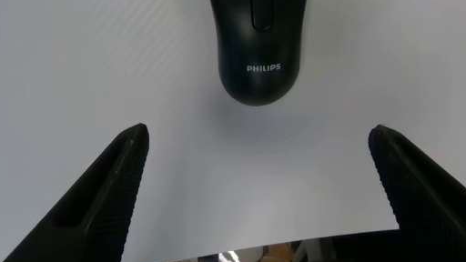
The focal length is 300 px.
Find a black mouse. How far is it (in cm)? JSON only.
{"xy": [258, 7], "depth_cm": 16.4}
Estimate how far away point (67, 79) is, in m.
0.21
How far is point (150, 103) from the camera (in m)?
0.22
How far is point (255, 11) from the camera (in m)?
0.17
